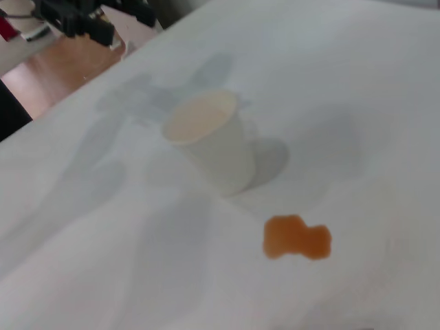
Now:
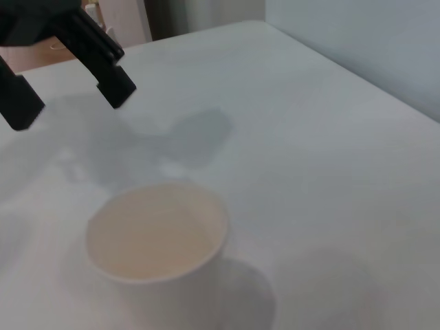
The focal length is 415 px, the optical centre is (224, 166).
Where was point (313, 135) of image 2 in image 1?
[298, 44]
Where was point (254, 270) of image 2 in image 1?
[271, 137]
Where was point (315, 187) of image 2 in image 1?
[303, 76]
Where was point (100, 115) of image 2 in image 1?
[143, 89]
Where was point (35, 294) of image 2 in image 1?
[142, 196]
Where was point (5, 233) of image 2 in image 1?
[111, 175]
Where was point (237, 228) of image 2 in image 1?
[255, 120]
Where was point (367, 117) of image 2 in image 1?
[336, 16]
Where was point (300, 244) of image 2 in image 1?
[298, 113]
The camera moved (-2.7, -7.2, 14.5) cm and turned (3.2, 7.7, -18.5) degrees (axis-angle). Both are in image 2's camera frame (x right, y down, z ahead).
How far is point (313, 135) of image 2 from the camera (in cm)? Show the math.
Same point in image 1: (298, 44)
Lens distortion: small
Without the rotation = (298, 44) rotated by (-3.2, -7.7, 18.5) degrees = (272, 90)
Parallax in y = 90 - 135 = -45 px
Pixels from centre = 90 - 166 = -76 px
Depth = (focal length * move down - pixels from centre * move ahead) / parallax = (415 * (-7.2) - (-76) * 14.5) / (-45) = (-2988 - (-1102)) / (-45) = -1886 / (-45) = 41.9 cm
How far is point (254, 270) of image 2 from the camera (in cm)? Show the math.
Same point in image 1: (271, 137)
Lens distortion: small
Without the rotation = (271, 137) rotated by (-3.2, -7.7, 18.5) degrees = (219, 167)
Parallax in y = 167 - 270 = -103 px
Pixels from centre = 167 - 166 = 1 px
Depth = (focal length * move down - pixels from centre * move ahead) / parallax = (415 * (-7.2) - 1 * 14.5) / (-103) = (-2988 - 14.5) / (-103) = -3002.5 / (-103) = 29.2 cm
